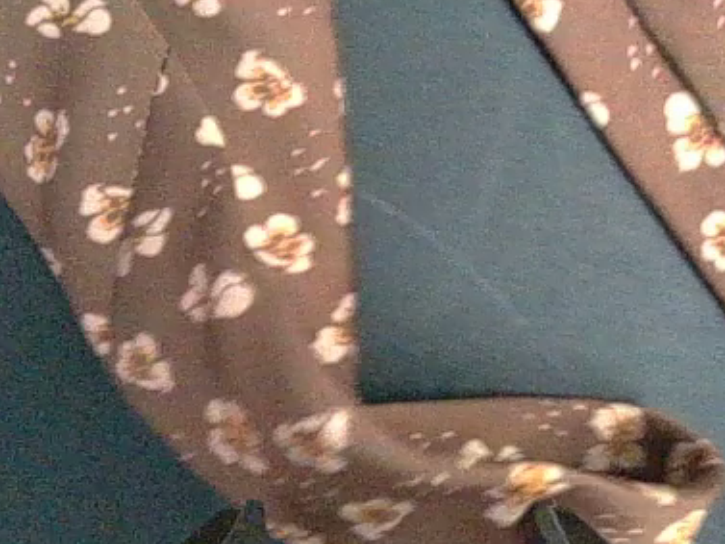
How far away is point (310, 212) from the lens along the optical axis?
0.11 m

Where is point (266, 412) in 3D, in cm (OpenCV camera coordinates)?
(-1.4, 2.0, 10.9)

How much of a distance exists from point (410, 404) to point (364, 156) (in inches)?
1.53

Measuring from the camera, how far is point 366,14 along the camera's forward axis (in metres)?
0.12

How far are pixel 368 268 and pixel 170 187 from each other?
32mm

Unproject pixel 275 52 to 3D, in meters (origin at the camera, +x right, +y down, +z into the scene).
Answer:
(-0.012, -0.032, 0.110)

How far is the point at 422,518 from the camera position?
109 millimetres

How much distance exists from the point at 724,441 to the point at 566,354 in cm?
3.1

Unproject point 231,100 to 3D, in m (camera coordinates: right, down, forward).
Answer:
(-0.019, -0.025, 0.112)

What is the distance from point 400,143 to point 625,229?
0.126 feet

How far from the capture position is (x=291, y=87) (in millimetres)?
111

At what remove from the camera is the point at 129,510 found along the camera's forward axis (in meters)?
0.12

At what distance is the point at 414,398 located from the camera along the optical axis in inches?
4.76

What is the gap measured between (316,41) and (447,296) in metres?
0.04

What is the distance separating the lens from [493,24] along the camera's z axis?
11.5cm

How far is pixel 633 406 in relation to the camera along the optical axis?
0.379 ft

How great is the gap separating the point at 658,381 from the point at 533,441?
2.4cm

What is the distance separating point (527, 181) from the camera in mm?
118
